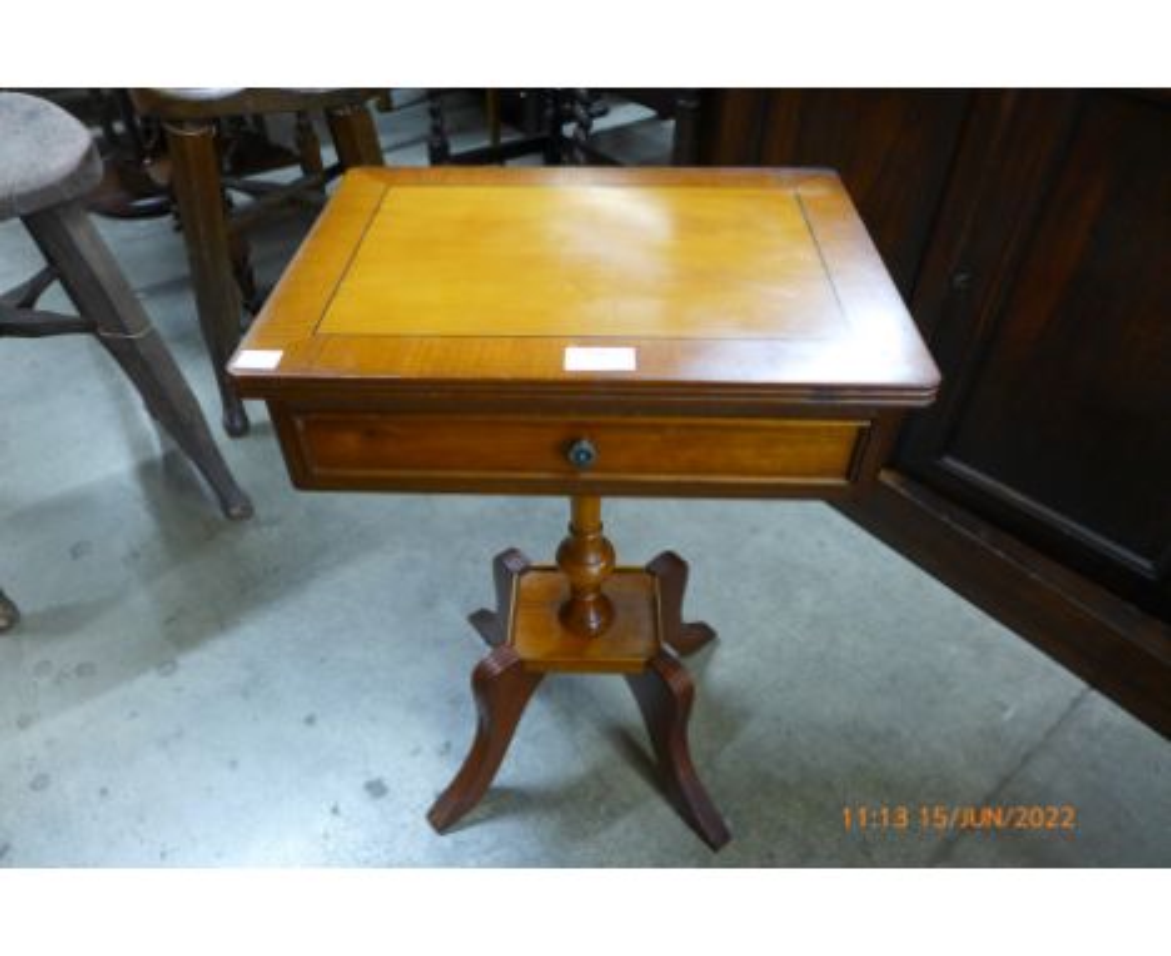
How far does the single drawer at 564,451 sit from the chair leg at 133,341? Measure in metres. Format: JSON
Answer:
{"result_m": 0.692}
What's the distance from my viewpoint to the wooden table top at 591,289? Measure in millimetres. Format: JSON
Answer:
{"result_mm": 772}
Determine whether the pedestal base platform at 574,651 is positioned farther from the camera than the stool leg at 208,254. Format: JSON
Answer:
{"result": false}
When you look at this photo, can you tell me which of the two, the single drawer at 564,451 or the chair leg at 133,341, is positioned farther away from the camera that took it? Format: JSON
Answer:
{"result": "chair leg"}
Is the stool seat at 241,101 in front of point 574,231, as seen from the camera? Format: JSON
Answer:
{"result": false}
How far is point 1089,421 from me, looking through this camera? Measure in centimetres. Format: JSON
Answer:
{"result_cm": 108.3}
